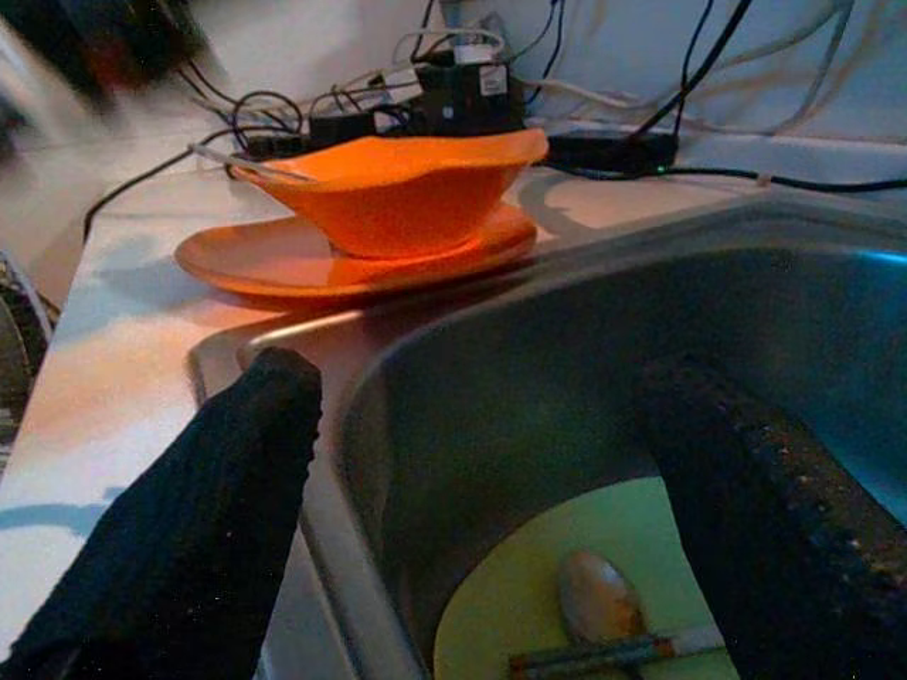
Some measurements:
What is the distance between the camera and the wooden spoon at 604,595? 30.4 centimeters.
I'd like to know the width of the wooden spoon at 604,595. 4.0 centimeters.
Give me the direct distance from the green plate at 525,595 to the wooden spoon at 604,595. 4.3 centimeters.
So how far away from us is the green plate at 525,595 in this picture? 31.7 centimeters.
